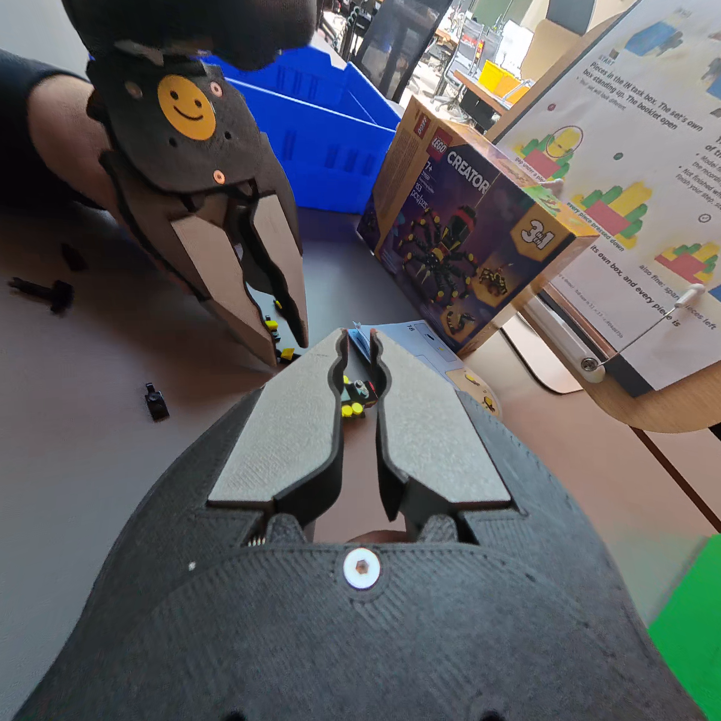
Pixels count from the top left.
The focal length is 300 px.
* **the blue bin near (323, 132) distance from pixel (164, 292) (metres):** 0.214
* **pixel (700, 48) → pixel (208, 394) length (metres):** 0.464
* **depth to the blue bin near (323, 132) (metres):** 0.293
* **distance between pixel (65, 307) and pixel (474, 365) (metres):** 0.328
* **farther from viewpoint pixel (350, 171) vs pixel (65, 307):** pixel (350, 171)
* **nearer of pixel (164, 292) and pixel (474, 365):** pixel (164, 292)
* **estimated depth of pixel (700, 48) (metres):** 0.244
